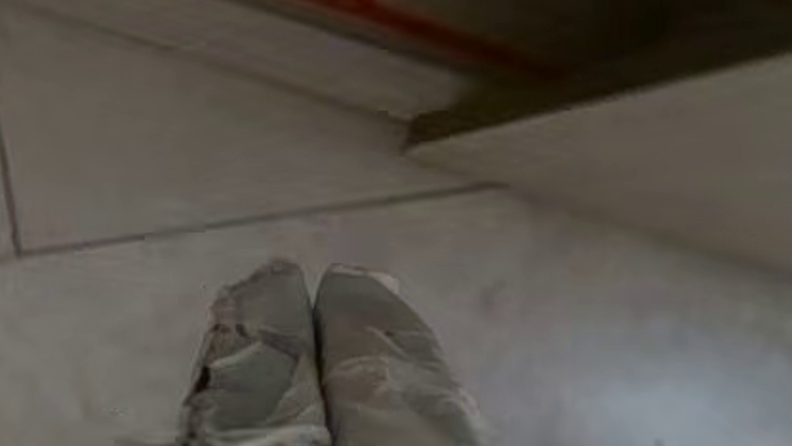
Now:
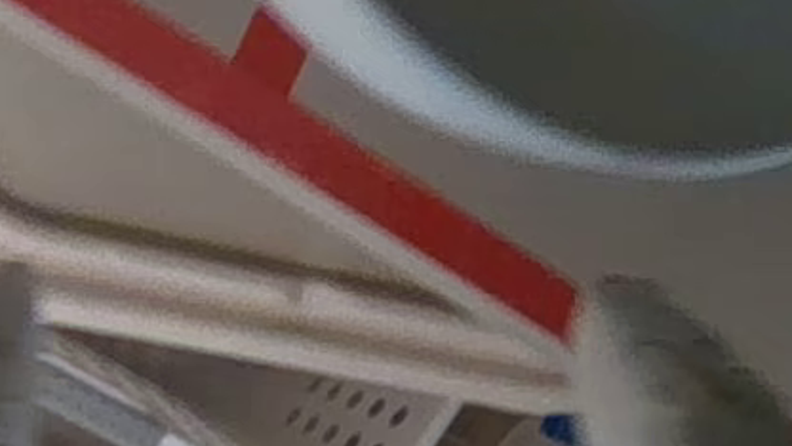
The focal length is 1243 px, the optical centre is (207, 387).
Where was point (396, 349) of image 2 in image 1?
out of view
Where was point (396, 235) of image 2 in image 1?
out of view
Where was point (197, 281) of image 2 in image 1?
out of view
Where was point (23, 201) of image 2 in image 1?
out of view
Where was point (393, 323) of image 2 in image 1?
out of view
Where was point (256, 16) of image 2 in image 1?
out of view
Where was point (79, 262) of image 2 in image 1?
out of view
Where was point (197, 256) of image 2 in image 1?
out of view
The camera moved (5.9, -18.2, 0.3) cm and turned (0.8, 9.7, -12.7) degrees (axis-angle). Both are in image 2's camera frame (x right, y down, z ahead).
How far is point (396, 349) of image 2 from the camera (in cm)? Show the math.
Match in image 1: out of view, so can't triangulate
Depth by eye ≈ 29.3 cm
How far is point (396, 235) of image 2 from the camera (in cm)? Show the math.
Match in image 1: out of view, so can't triangulate
Depth by eye ≈ 18.8 cm
